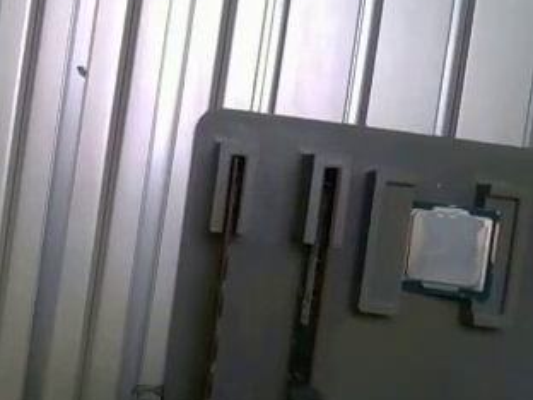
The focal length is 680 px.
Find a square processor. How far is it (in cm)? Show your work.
Position in the image: (453, 241)
Endpoints: (446, 294), (455, 207)
Size in pixels = sqrt((455 - 446)**2 + (294 - 207)**2) = 87 px
True size ~ 3.5 cm
Depth = focal length * true size / size in pixels = 680 * 3.5 / 87 = 27.4 cm
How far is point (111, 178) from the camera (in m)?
0.282
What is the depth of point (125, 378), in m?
0.283
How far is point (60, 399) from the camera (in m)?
0.283
